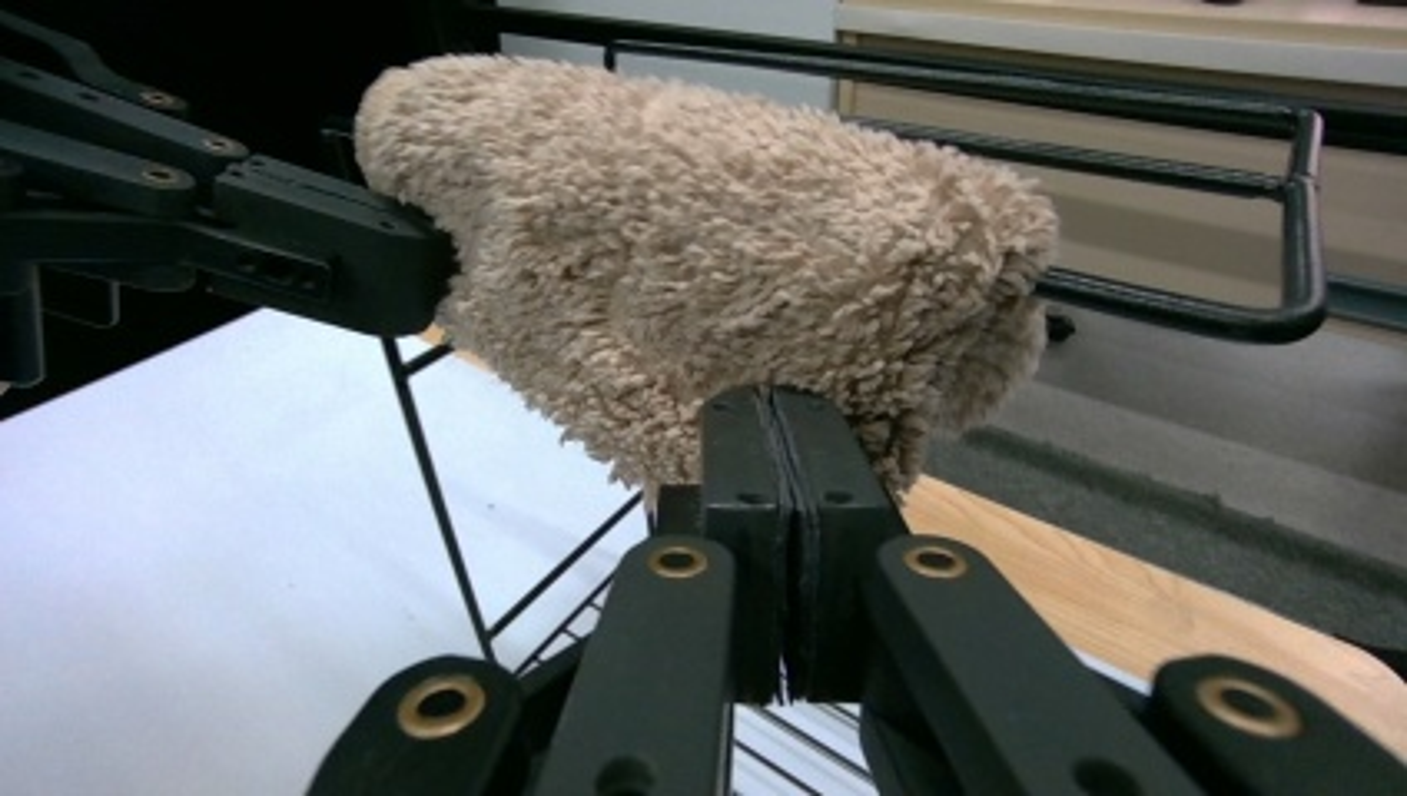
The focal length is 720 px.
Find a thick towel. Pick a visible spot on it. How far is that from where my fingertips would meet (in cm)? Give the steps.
Where the fingertips would meet: pixel (758, 452), depth ≈ 11.2 cm
Thick towel: pixel (715, 240), depth ≈ 12.4 cm
Forward = object depth − fingertip depth = 12.4 − 11.2 = 1.2 cm
Right of the fingertips ≈ -0.7 cm
Down from the fingertips ≈ -3.6 cm
Distance = √(forward² + right² + down²) = √(1.2² + (-0.7)² + (-3.6)²) = 3.9 cm
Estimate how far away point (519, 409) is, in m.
0.511
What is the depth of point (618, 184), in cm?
12.9
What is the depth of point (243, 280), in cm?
13.3
